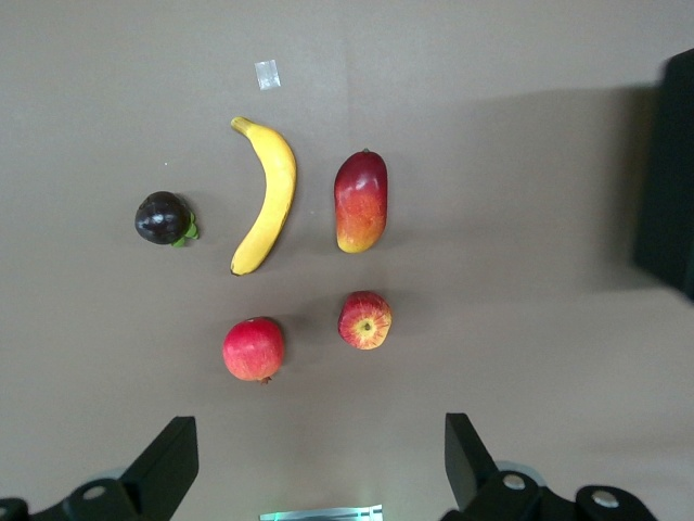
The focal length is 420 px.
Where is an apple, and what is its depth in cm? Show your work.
Pixel: (364, 320)
Endpoints: (353, 346), (375, 294)
Apparent size = sqrt((375 - 353)^2 + (346 - 294)^2) = 56 px
Physical size: about 7.0 cm
Depth = focal length * physical size / apparent size = 420 * 7.0 / 56 = 52.5 cm
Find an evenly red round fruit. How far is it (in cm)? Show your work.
Pixel: (254, 344)
Endpoints: (253, 318), (253, 380)
Apparent size = 380 - 318 = 62 px
Physical size: about 7.7 cm
Depth = focal length * physical size / apparent size = 420 * 7.7 / 62 = 52.2 cm
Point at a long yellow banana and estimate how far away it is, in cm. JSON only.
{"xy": [275, 156], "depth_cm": 48.6}
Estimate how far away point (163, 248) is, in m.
0.541
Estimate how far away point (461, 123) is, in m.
0.510
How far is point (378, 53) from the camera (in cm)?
48.4
